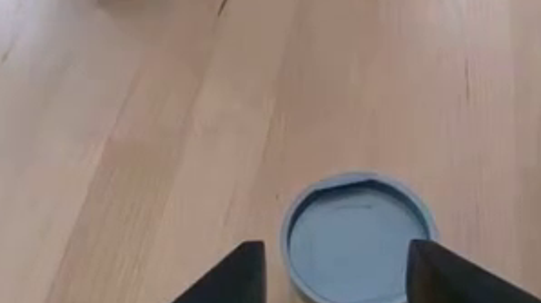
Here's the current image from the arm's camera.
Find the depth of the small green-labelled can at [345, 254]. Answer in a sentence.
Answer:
Along the camera's viewing axis, the small green-labelled can at [345, 254] is 239 mm out.
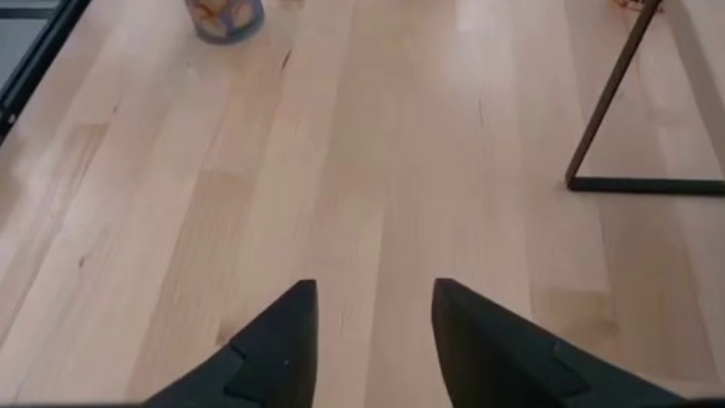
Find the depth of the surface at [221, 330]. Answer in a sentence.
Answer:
Along the camera's viewing axis, the surface at [221, 330] is 293 mm out.
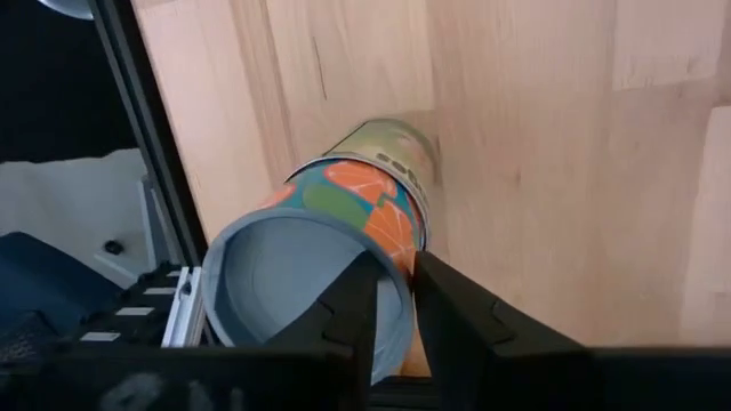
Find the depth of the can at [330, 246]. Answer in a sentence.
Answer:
Along the camera's viewing axis, the can at [330, 246] is 103 mm out.
